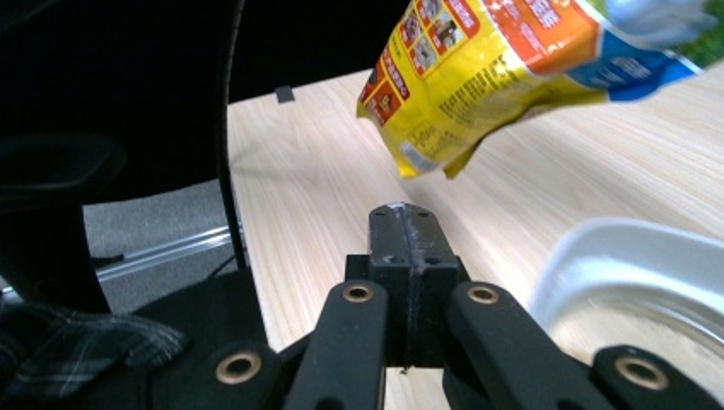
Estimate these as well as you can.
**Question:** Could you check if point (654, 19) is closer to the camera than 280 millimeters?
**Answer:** yes

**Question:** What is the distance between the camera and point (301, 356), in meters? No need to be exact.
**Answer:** 0.07 meters

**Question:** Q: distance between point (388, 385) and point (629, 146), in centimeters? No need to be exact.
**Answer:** 30 centimeters

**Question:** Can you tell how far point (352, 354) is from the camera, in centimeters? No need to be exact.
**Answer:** 6 centimeters

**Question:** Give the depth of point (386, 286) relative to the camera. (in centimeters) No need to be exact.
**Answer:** 8 centimeters

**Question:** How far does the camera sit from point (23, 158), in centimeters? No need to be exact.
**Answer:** 31 centimeters

